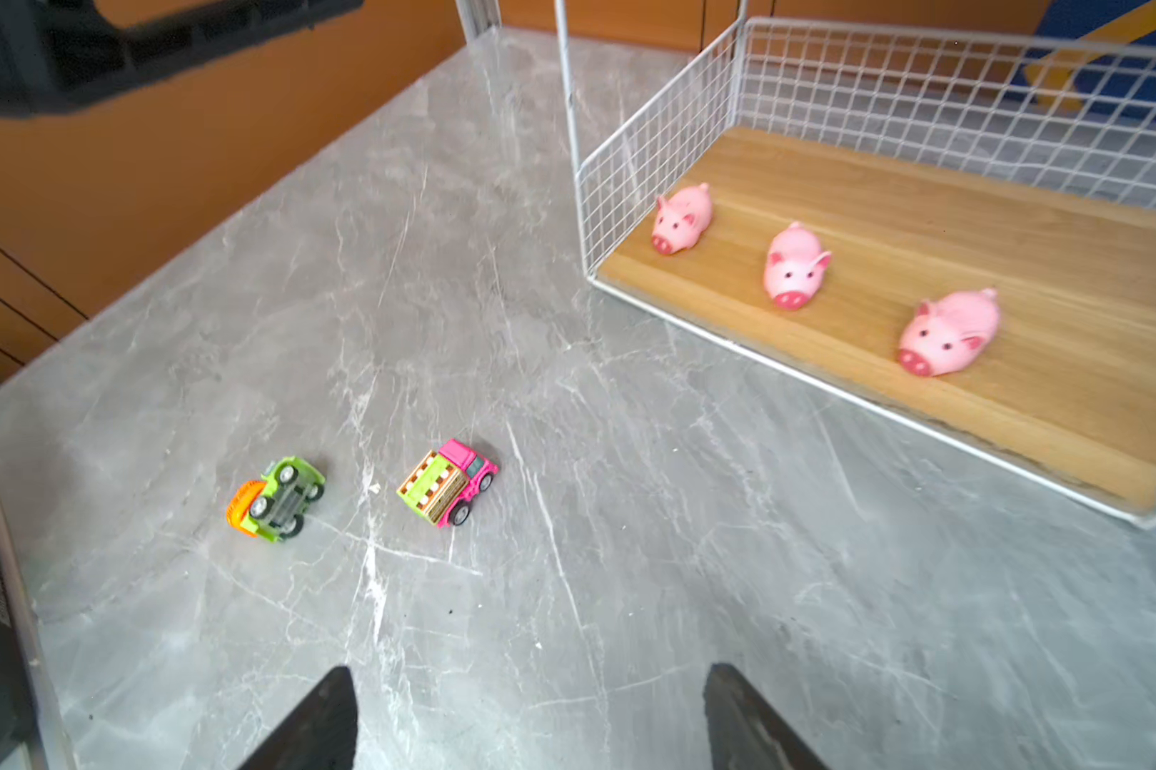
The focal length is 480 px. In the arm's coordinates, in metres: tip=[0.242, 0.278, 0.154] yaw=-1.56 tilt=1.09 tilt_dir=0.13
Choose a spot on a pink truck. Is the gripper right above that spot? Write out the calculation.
Pink truck: at (454, 474)
Spot straight below the gripper: (596, 733)
Error right in the image ≈ -0.064 m
Error up in the image ≈ 0.111 m
Image right, in the arm's axes = (cos(yaw), sin(yaw)) = (cos(-1.56), sin(-1.56)) = (0.011, -1.000)
Image up, in the arm's axes = (-sin(yaw), cos(yaw)) = (1.000, 0.011)
Move = error right * image right + error up * image up = -0.064 * (0.011, -1.000) + 0.111 * (1.000, 0.011) = (0.110, 0.065) m
Target = tip + move = (0.242, 0.278) + (0.110, 0.065) = (0.352, 0.343) m
Distance to move = sqrt(0.110^2 + 0.065^2) = 0.128 m
Lined up (within 0.02 m)? 0.128 >= 0.02, so no
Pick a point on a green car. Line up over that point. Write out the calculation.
Green car: at (268, 507)
Spot straight below the gripper: (596, 733)
Error right in the image ≈ -0.178 m
Error up in the image ≈ 0.106 m
Image right, in the arm's axes = (cos(yaw), sin(yaw)) = (cos(-1.56), sin(-1.56)) = (0.011, -1.000)
Image up, in the arm's axes = (-sin(yaw), cos(yaw)) = (1.000, 0.011)
Move = error right * image right + error up * image up = -0.178 * (0.011, -1.000) + 0.106 * (1.000, 0.011) = (0.104, 0.179) m
Target = tip + move = (0.242, 0.278) + (0.104, 0.179) = (0.346, 0.457) m
Distance to move = sqrt(0.104^2 + 0.179^2) = 0.207 m
Already lined up (within 0.02 m)? 0.207 >= 0.02, so no
